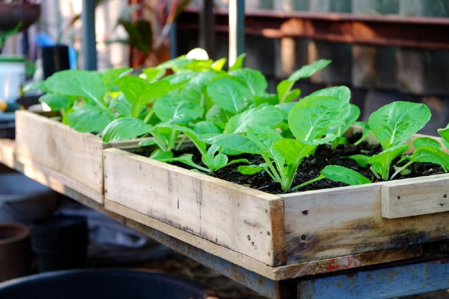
More than 0.086 m wide: is that true of the black plastic pot near (60, 243)? Write 1 for yes and 0 for no.
1
Quick one: the wooden planter box near (62, 152) or the black plastic pot near (60, 243), which is farther out from the camera?
Seen from the camera, of the black plastic pot near (60, 243) and the wooden planter box near (62, 152) the further one is the black plastic pot.
From the wooden planter box near (62, 152), how far is the black plastic pot near (60, 243)? [m] No need to be exact.
Going straight from the wooden planter box near (62, 152) to the black plastic pot near (60, 243) covers 1.0 m.
